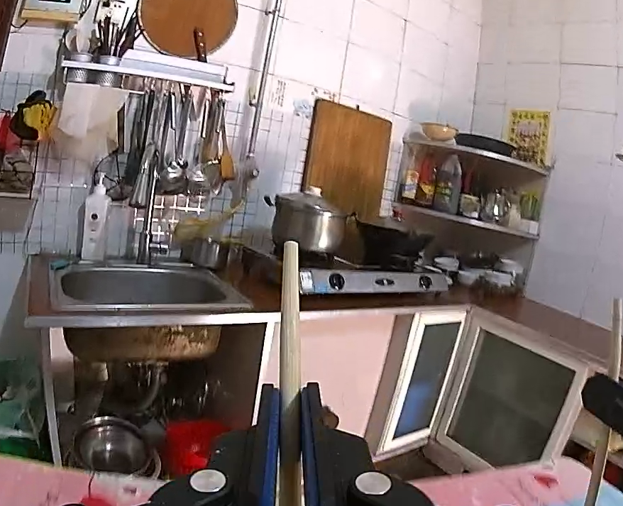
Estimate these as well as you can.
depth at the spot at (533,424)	138.7 cm
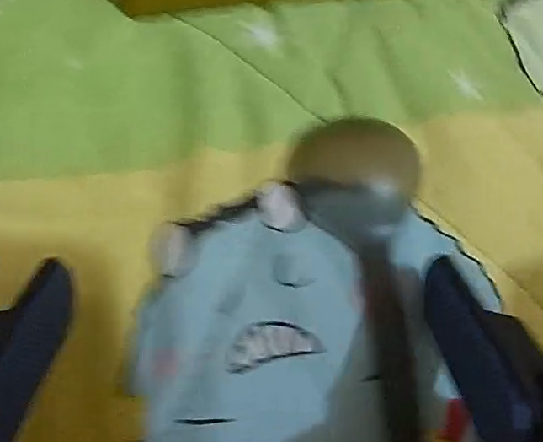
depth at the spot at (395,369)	11.9 cm
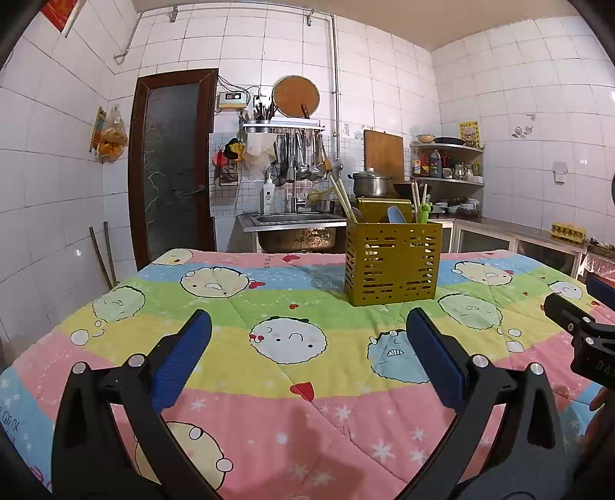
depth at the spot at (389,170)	192.8 cm
